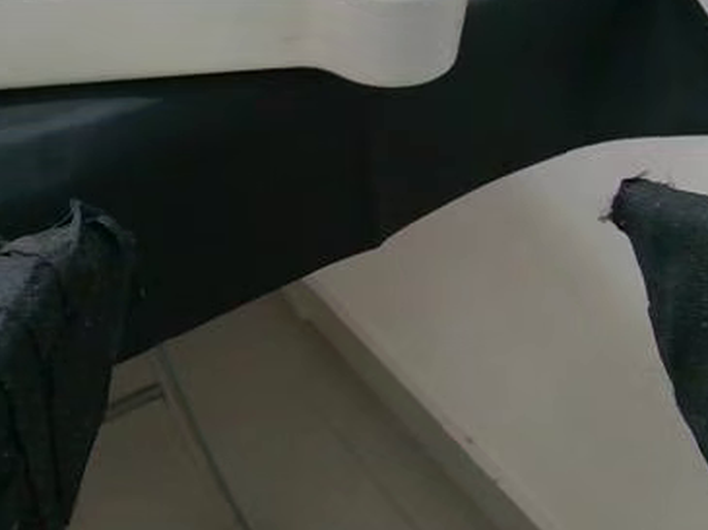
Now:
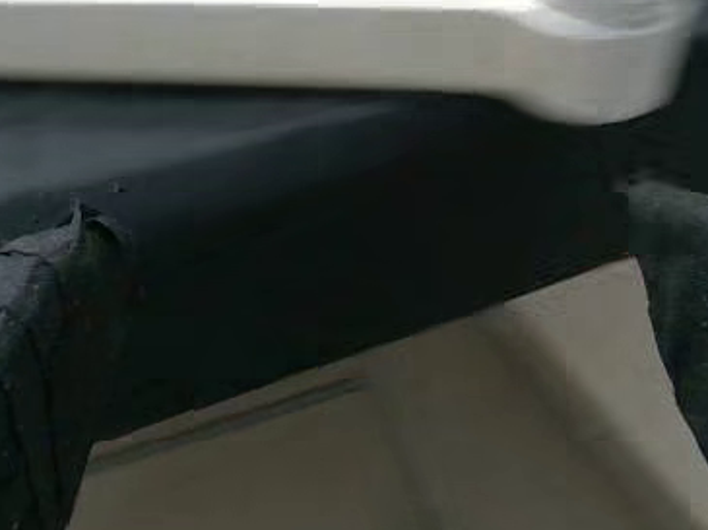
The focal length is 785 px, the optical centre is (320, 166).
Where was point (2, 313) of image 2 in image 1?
on the gripper
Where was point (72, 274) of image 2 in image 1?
on the gripper
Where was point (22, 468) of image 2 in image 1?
on the gripper
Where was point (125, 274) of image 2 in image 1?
on the gripper
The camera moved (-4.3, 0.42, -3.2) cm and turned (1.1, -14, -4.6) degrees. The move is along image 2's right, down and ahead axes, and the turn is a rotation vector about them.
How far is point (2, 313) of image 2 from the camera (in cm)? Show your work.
Match in image 1: it moves with the camera, so can't triangulate
Depth ≈ 7.3 cm
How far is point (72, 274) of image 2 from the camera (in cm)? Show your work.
Match in image 1: it moves with the camera, so can't triangulate
Depth ≈ 8.5 cm
